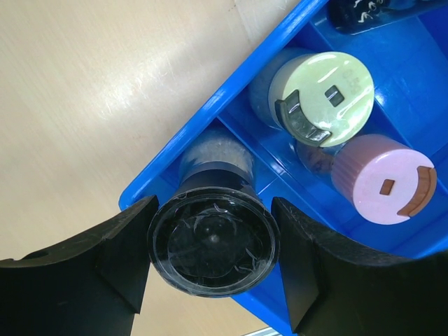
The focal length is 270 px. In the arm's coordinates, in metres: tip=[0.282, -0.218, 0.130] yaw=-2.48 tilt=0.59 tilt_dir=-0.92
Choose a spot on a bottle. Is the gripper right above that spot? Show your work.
Bottle: pixel (213, 241)
Going straight down, the gripper lands at: (215, 201)
Offset right in the picture ≈ 0.000 m
Offset up in the picture ≈ -0.003 m
Picture right, in the arm's axes = (cos(yaw), sin(yaw)) = (cos(-2.48), sin(-2.48)) = (-0.789, -0.614)
Picture up, in the arm's axes = (-sin(yaw), cos(yaw)) = (0.614, -0.789)
Move = offset right × picture right + offset up × picture up = 0.000 × (-0.789, -0.614) + (-0.003) × (0.614, -0.789) = (-0.002, 0.002) m
Goal = tip + move = (0.282, -0.218) + (-0.002, 0.002) = (0.280, -0.216) m
Distance to move = √((-0.002)² + 0.002²) = 0.003 m
Lined up (within 0.02 m)? 0.003 < 0.02, so yes
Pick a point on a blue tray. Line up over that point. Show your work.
Blue tray: pixel (403, 52)
Going straight down, the gripper lands at: (215, 201)
Offset right in the picture ≈ 0.156 m
Offset up in the picture ≈ 0.086 m
Picture right, in the arm's axes = (cos(yaw), sin(yaw)) = (cos(-2.48), sin(-2.48)) = (-0.789, -0.614)
Picture up, in the arm's axes = (-sin(yaw), cos(yaw)) = (0.614, -0.789)
Move = offset right × picture right + offset up × picture up = 0.156 × (-0.789, -0.614) + 0.086 × (0.614, -0.789) = (-0.070, -0.164) m
Goal = tip + move = (0.282, -0.218) + (-0.070, -0.164) = (0.212, -0.382) m
Distance to move = √((-0.070)² + (-0.164)²) = 0.178 m
Already lined up (within 0.02 m)? 0.178 ≥ 0.02, so no
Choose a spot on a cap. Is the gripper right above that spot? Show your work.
Cap: pixel (386, 178)
Going straight down, the gripper lands at: (215, 201)
Offset right in the picture ≈ 0.094 m
Offset up in the picture ≈ 0.012 m
Picture right, in the arm's axes = (cos(yaw), sin(yaw)) = (cos(-2.48), sin(-2.48)) = (-0.789, -0.614)
Picture up, in the arm's axes = (-sin(yaw), cos(yaw)) = (0.614, -0.789)
Move = offset right × picture right + offset up × picture up = 0.094 × (-0.789, -0.614) + 0.012 × (0.614, -0.789) = (-0.067, -0.067) m
Goal = tip + move = (0.282, -0.218) + (-0.067, -0.067) = (0.215, -0.285) m
Distance to move = √((-0.067)² + (-0.067)²) = 0.095 m
Lined up (within 0.02 m)? 0.095 ≥ 0.02, so no
